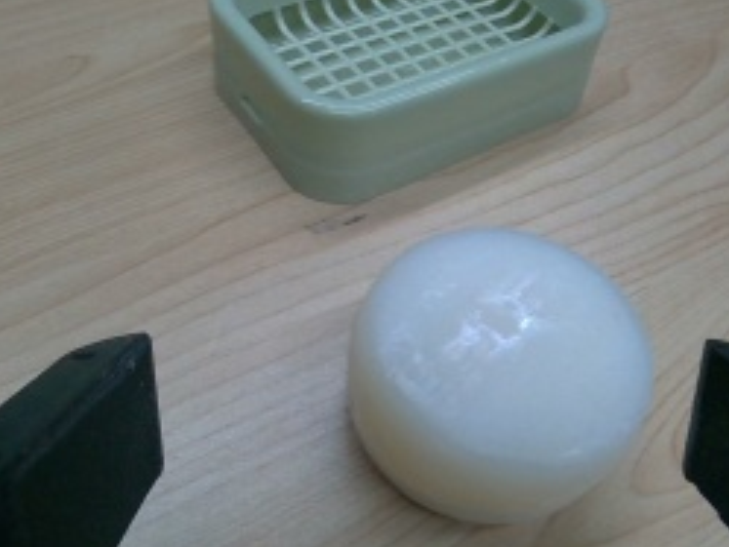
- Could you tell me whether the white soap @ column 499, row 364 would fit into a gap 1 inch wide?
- Nope.
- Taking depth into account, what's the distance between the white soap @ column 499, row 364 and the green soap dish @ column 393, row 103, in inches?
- 3.6 inches.
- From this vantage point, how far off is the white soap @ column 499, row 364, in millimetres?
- 130 millimetres.
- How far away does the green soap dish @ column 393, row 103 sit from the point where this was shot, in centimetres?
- 18.2 centimetres.
